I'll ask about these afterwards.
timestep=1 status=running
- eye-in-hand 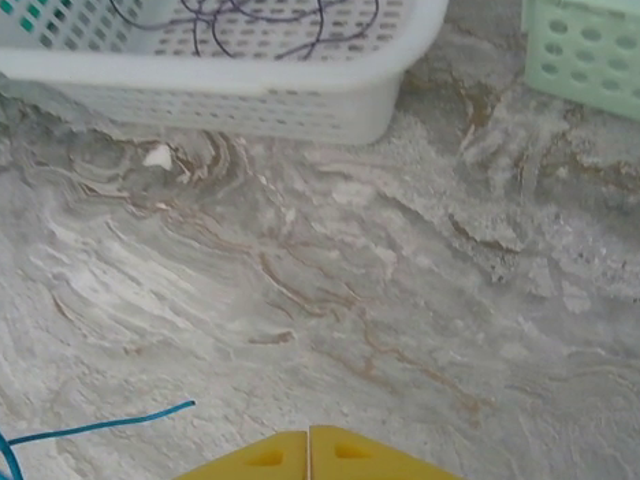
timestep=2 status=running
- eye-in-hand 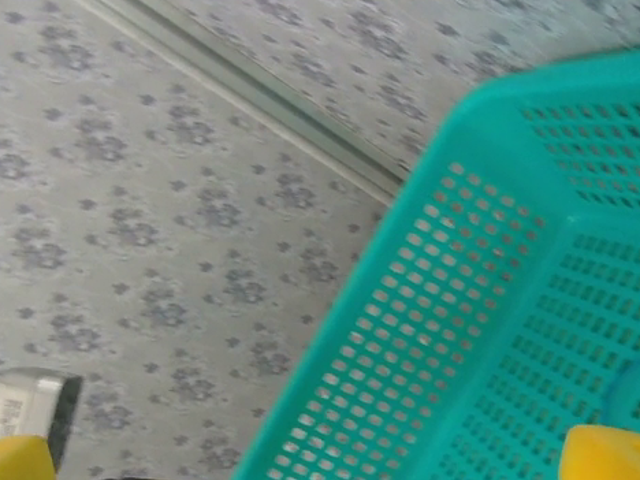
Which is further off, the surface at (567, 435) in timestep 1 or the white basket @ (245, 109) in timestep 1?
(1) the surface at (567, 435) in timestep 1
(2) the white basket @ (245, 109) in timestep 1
(2) the white basket @ (245, 109) in timestep 1
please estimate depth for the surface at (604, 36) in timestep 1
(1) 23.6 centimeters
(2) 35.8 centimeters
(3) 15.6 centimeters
(1) 23.6 centimeters
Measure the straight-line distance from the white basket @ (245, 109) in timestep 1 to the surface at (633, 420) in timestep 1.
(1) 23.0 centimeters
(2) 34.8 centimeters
(1) 23.0 centimeters
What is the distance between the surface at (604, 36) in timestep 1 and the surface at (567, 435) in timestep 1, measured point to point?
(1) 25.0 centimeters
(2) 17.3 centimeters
(2) 17.3 centimeters
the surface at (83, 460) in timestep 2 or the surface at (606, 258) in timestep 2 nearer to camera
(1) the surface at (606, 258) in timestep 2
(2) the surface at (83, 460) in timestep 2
(1) the surface at (606, 258) in timestep 2
